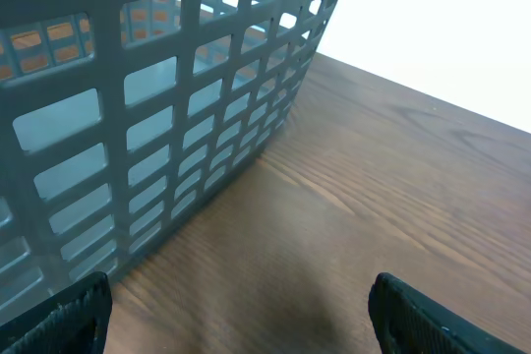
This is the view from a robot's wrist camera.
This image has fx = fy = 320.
<question>Is the grey basket at (105, 103) within a radius of 3 cm around the gripper fingertips?
(A) No
(B) Yes</question>
<answer>(A) No</answer>
